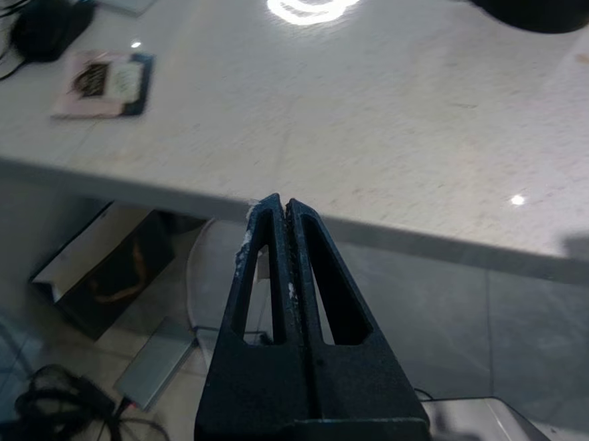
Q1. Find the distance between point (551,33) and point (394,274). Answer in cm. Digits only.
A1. 88.5

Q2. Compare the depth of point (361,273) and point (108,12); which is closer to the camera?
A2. point (108,12)

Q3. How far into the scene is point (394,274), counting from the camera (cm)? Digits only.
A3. 131.8

